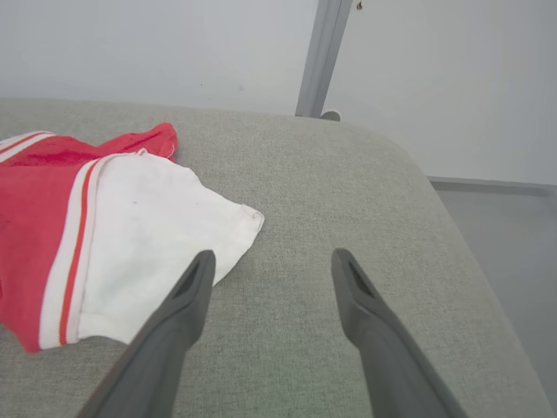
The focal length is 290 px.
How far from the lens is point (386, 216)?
10.27 inches

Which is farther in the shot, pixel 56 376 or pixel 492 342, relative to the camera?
pixel 492 342

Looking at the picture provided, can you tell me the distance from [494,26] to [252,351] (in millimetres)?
638

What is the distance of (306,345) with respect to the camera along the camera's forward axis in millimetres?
176

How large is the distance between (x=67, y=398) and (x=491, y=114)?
807 mm

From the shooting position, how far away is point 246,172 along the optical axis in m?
0.265

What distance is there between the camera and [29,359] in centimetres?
14.7

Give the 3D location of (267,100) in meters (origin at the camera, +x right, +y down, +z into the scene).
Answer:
(-0.020, -0.184, 0.481)

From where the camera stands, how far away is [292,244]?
0.728 feet

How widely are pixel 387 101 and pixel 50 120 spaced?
21.55 inches

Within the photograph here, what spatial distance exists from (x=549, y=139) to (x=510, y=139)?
0.109 meters

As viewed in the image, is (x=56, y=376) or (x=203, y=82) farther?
(x=203, y=82)

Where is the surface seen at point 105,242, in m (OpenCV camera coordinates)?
(-0.097, 0.019, 0.155)

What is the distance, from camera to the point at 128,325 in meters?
0.148

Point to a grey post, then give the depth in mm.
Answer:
[323,57], 463 mm

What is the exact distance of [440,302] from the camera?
0.707 feet

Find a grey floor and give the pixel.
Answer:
[552, 262]

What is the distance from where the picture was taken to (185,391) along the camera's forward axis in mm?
153

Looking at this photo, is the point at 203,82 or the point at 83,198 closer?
the point at 83,198
